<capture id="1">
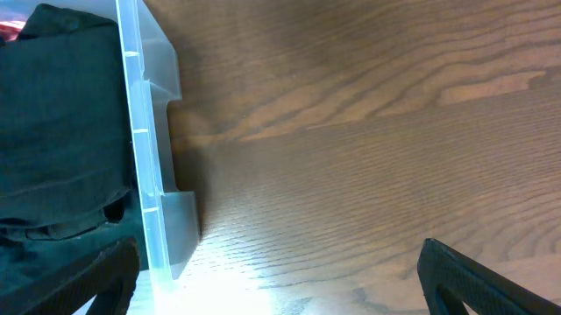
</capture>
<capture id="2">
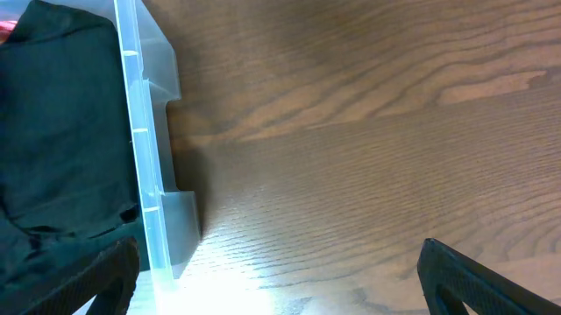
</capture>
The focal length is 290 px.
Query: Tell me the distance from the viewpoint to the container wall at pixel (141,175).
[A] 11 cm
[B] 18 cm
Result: [B] 18 cm
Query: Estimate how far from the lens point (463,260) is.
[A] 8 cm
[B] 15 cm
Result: [A] 8 cm
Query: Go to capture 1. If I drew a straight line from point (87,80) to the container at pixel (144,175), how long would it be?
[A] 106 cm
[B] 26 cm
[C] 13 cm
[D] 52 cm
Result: [C] 13 cm
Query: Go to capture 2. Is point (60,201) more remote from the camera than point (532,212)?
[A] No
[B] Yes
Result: [A] No
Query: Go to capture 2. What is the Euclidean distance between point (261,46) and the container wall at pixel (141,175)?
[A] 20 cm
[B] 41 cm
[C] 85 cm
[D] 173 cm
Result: [A] 20 cm
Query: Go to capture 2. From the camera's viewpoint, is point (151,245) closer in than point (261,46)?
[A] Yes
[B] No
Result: [A] Yes
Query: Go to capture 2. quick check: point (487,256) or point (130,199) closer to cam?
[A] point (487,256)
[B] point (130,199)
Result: [B] point (130,199)
